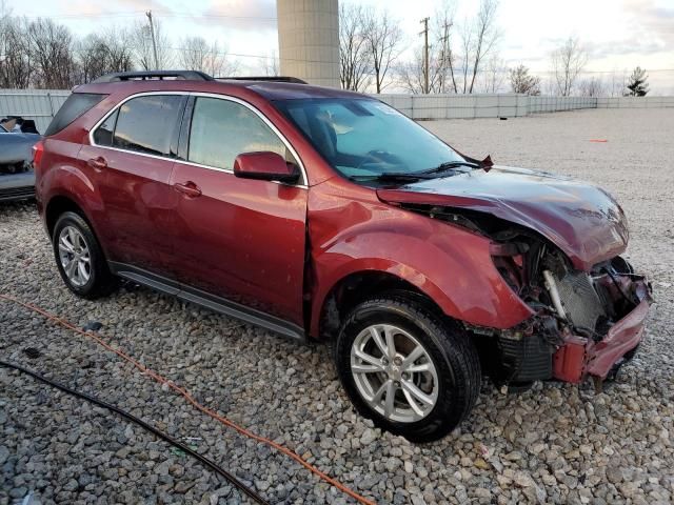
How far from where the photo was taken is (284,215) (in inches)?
122

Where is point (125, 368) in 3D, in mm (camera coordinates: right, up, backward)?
(-1412, -778, -3662)

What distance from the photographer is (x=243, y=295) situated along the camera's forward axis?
347cm

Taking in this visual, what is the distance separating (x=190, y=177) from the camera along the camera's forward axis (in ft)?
11.6

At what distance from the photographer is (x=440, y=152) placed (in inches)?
154

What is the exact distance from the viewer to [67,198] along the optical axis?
4562mm

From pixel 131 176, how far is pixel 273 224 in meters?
1.40

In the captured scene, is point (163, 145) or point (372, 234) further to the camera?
point (163, 145)

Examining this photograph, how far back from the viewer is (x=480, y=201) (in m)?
2.65

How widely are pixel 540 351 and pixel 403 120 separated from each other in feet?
7.16

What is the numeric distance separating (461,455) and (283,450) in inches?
36.2

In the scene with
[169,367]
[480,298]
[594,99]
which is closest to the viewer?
[480,298]

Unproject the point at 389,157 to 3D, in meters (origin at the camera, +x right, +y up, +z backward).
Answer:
(0.33, 0.61, -3.49)

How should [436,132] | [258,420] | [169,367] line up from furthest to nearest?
1. [436,132]
2. [169,367]
3. [258,420]

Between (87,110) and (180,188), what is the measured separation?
5.01 ft

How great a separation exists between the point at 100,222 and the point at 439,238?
289 cm

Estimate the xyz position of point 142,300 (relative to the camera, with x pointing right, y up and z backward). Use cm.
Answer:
(-172, -42, -484)

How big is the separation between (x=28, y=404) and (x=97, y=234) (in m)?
1.59

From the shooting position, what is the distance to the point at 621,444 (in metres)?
2.88

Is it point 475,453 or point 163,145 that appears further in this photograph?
point 163,145

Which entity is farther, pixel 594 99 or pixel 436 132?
pixel 594 99

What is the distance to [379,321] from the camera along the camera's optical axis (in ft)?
9.20

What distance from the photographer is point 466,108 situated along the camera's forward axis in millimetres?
36250
